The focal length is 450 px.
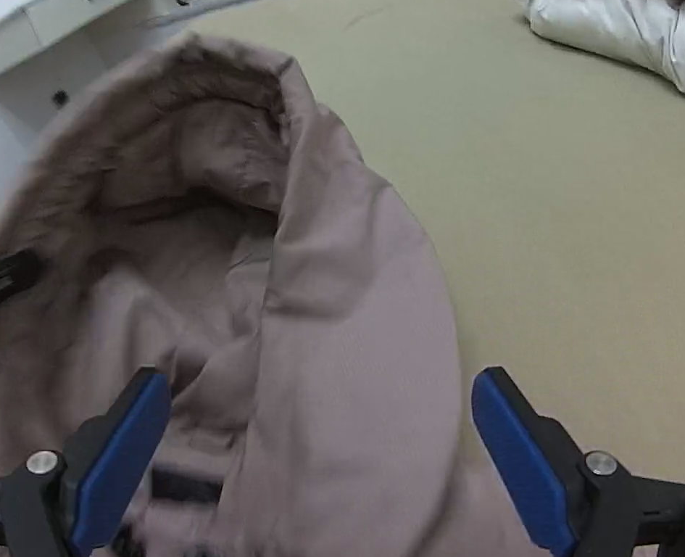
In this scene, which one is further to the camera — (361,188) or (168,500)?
(361,188)

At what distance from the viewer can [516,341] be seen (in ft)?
0.765

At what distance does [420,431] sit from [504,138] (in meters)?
0.306

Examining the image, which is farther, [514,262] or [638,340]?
[514,262]

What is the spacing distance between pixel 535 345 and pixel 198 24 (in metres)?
1.122

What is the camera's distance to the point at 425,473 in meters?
0.138

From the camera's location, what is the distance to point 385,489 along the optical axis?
13.8cm

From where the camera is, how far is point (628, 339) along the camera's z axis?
0.704ft

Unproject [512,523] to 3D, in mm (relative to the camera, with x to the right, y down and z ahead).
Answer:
(59, 85, 131)

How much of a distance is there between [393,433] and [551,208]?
8.90 inches

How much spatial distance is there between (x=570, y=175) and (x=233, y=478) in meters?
0.318

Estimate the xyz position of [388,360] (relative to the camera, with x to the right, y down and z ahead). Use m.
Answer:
(0.017, 0.031, 0.167)

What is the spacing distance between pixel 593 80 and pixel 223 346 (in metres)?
0.481

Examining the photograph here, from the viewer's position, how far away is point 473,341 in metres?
0.241

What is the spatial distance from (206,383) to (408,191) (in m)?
0.219

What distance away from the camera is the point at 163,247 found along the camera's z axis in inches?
9.80

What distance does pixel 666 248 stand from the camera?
248mm

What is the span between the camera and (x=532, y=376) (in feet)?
0.711

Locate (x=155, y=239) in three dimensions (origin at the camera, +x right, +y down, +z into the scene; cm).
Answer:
(-11.1, -2.2, 24.8)

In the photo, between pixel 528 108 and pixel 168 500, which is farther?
pixel 528 108

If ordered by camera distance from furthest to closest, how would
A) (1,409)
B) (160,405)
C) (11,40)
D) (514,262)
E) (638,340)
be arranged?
1. (11,40)
2. (514,262)
3. (638,340)
4. (1,409)
5. (160,405)

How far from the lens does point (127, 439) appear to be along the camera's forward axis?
0.268ft

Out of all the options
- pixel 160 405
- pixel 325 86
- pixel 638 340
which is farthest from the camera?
pixel 325 86
